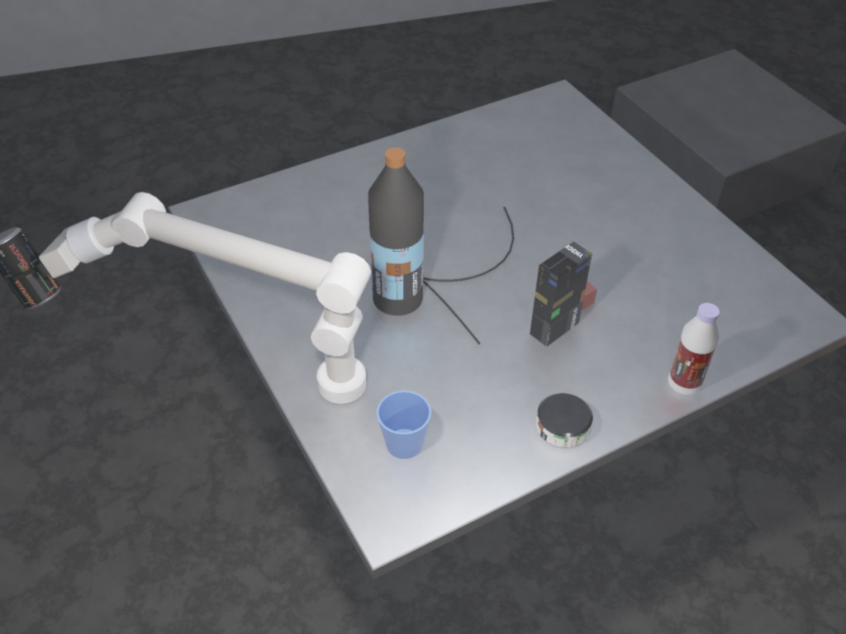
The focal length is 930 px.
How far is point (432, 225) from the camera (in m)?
1.758
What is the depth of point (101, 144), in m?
3.033
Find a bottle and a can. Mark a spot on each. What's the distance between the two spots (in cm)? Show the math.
Bottle: pixel (695, 351), depth ≈ 141.1 cm
Can: pixel (563, 419), depth ≈ 140.6 cm
Gap in the image plane ≈ 22.5 cm
Depth gap = 141.1 - 140.6 = 0.5 cm
Straight-line distance = √(gap in the image plane² + depth gap²) = √(22.5² + 0.5²) = 22.5 cm
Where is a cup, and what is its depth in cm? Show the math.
Pixel: (404, 418)
Opposite edges: (397, 391), (416, 454)
Span in the image = √((416 - 397)² + (454 - 391)²) = 66 px
Physical span ≈ 9.8 cm
Depth = focal length · physical span / span in the image = 930 · 9.8 / 66 = 138.1 cm
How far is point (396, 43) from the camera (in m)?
3.467
